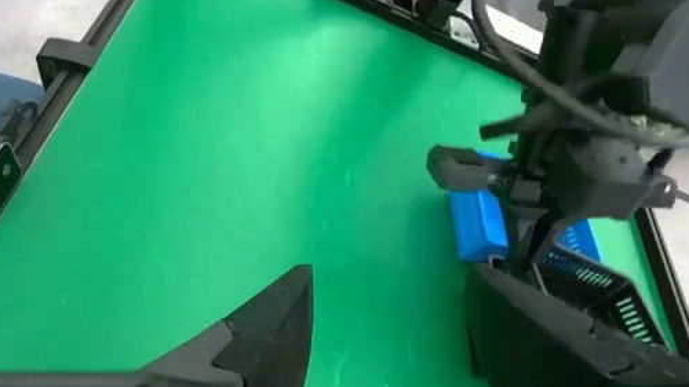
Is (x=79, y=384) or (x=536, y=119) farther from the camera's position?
(x=536, y=119)

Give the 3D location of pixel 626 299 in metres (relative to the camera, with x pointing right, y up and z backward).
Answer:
(0.274, -0.103, -0.427)

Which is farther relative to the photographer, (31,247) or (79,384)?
(31,247)

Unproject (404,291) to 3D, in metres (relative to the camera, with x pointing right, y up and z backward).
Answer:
(0.056, -0.092, -0.418)

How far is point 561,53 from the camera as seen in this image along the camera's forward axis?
0.29 m

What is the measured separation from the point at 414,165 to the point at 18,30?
1.51m

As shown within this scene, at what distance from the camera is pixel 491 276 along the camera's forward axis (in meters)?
0.10

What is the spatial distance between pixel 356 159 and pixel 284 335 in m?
0.41

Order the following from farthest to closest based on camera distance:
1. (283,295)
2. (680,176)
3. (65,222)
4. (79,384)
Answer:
(680,176) → (65,222) → (283,295) → (79,384)

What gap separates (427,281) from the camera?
43.5 cm

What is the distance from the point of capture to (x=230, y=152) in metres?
0.42

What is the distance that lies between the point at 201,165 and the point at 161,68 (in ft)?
0.39

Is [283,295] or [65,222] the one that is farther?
[65,222]

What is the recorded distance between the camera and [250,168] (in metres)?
0.42

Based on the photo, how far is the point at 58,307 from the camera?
300 millimetres

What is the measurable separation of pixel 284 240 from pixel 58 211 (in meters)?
0.18

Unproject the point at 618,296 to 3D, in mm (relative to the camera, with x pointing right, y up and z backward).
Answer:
(270, -102, -433)

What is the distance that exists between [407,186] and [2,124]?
0.36 metres

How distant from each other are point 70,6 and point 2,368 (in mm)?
1644

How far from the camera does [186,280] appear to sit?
34.4cm

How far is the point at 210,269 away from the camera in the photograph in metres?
0.36

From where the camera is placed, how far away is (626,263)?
0.57 m

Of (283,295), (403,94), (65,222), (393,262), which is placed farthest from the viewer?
(403,94)
